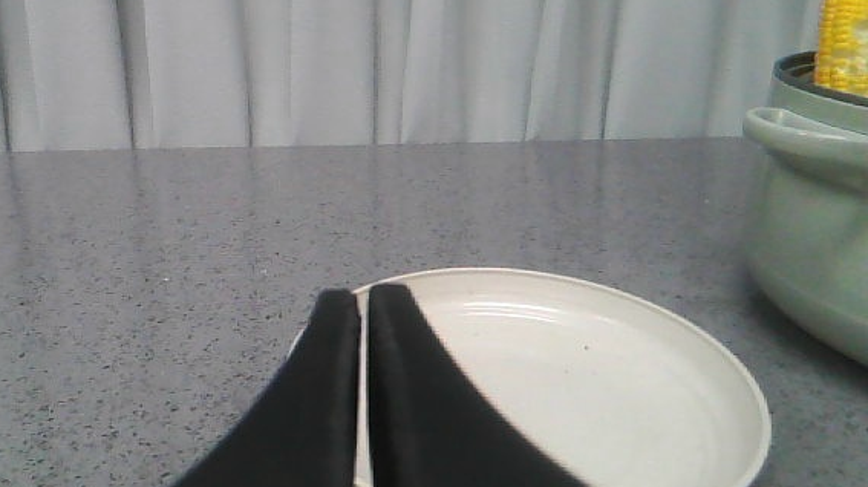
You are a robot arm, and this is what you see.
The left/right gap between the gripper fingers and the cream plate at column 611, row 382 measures 11.9 cm right.
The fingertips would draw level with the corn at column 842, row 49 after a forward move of 27.5 cm.
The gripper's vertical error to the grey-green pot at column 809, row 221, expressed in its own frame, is 9.5 cm down.
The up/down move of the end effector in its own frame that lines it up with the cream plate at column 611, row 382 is 16.0 cm down.
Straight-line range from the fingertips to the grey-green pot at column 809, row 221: 32.3 cm.
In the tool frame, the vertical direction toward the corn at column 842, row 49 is down.
